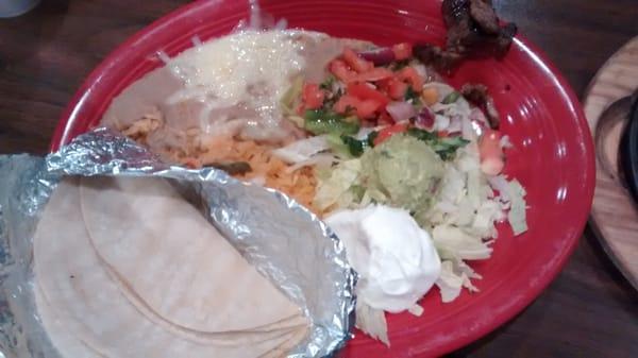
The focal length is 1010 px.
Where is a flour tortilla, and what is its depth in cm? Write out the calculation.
Pixel: (177, 258)
Opposite edges: (81, 186), (270, 324)
Span in the image = √((270 - 81)² + (324 - 186)²) = 234 px
True span ≈ 11.7 cm
Distance = focal length × true span / span in the image = 1010 × 11.7 / 234 = 50.5 cm
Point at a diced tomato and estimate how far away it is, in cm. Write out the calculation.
Pixel: (491, 152)
Opposite edges: (489, 129), (493, 174)
Span in the image = √((493 - 489)² + (174 - 129)²) = 45 px
True span ≈ 2.8 cm
Distance = focal length × true span / span in the image = 1010 × 2.8 / 45 = 62.8 cm
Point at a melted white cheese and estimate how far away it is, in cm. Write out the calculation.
Pixel: (239, 74)
Opposite edges: (167, 100), (304, 61)
Span in the image = √((304 - 167)² + (100 - 61)²) = 142 px
True span ≈ 8.8 cm
Distance = focal length × true span / span in the image = 1010 × 8.8 / 142 = 62.6 cm
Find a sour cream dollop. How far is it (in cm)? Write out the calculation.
Pixel: (387, 255)
Opposite edges: (352, 210), (420, 297)
Span in the image = √((420 - 352)² + (297 - 210)²) = 110 px
True span ≈ 6.0 cm
Distance = focal length × true span / span in the image = 1010 × 6.0 / 110 = 55.1 cm
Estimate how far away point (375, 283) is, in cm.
54.7
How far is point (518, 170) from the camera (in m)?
0.602
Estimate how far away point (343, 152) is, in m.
0.604
